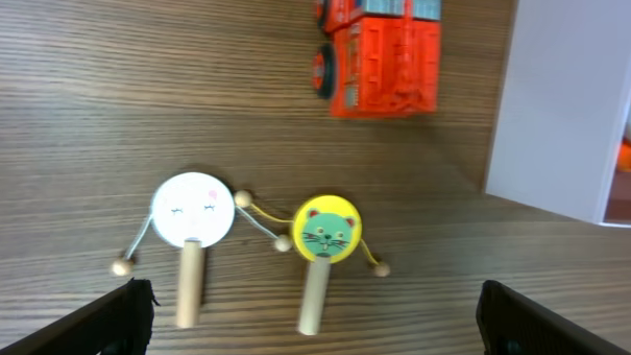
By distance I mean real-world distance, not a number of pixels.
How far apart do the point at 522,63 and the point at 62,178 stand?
318 millimetres

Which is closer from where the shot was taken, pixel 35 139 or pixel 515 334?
pixel 515 334

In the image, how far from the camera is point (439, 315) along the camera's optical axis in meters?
0.287

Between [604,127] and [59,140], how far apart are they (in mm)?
315

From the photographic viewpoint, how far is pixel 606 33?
0.621ft

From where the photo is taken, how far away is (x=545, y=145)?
0.219 meters

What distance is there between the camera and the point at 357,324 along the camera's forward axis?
270 millimetres

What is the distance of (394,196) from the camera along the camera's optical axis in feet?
0.846

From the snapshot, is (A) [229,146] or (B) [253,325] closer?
(A) [229,146]

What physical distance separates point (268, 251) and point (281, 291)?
0.034 m

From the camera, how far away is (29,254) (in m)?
0.209

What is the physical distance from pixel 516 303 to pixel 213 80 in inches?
7.89

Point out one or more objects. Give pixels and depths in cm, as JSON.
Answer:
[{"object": "truck", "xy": [385, 51], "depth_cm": 16.9}, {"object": "cat-face drum", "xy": [328, 229], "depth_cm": 23.9}, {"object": "white drum", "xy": [193, 210], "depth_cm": 21.7}]

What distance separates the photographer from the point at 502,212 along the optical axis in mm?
283

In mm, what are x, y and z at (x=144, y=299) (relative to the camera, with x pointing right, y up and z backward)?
(-46, -33, -91)

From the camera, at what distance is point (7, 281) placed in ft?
0.686

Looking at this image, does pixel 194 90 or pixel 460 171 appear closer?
pixel 194 90

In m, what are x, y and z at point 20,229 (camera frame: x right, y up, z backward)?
(-0.180, -0.032, -0.206)
